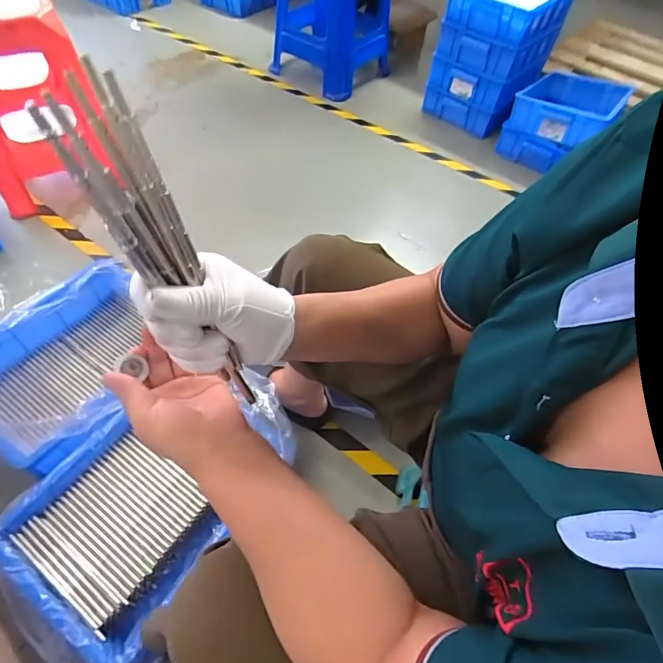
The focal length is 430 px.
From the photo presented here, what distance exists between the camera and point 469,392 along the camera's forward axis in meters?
0.307

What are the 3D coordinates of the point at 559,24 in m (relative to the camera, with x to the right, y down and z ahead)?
(0.773, -1.040, 1.448)

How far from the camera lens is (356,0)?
1699 millimetres

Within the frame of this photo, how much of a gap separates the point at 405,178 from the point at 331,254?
1030mm

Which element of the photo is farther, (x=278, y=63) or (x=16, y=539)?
(x=278, y=63)

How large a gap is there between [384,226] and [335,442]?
0.712 m

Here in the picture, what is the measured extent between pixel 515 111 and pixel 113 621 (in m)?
1.706

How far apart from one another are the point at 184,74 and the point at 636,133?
6.393 feet

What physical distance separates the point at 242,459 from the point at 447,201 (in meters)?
1.249

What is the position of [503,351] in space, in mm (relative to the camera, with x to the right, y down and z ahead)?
(115, 13, 285)

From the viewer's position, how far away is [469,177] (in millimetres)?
1458

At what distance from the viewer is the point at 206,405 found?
38.7cm

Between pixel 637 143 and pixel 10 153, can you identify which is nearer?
pixel 637 143

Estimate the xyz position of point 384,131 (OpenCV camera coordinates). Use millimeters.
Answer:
(201, -754, 1614)

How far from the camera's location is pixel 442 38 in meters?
1.419

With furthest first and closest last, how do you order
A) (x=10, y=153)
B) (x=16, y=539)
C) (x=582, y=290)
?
1. (x=10, y=153)
2. (x=16, y=539)
3. (x=582, y=290)

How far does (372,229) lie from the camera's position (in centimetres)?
131.0

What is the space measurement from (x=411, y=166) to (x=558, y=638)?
1.482 m

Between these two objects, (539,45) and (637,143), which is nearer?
(637,143)

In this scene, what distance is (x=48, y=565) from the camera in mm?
677

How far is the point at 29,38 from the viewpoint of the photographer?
3.460ft

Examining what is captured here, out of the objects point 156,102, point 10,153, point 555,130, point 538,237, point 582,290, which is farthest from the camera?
point 156,102

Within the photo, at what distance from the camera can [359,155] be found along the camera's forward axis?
4.892 ft
